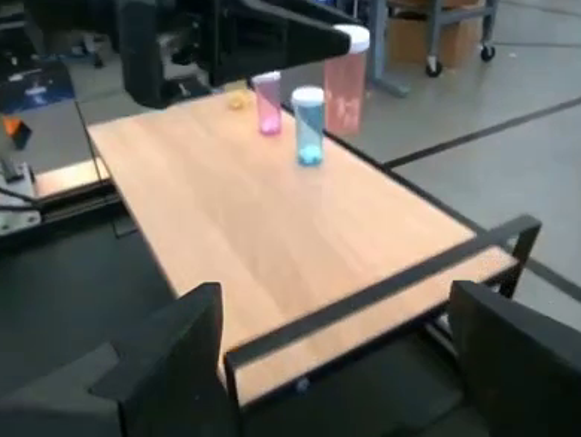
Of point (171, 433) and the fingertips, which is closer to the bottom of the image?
point (171, 433)

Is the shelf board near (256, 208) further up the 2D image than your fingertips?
yes

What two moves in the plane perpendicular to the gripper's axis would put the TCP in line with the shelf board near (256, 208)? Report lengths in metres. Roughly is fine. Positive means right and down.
[-0.04, 0.07]

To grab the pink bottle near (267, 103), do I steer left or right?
left

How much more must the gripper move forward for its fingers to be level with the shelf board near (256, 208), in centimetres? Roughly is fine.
26

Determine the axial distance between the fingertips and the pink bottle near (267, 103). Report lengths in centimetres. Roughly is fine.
38

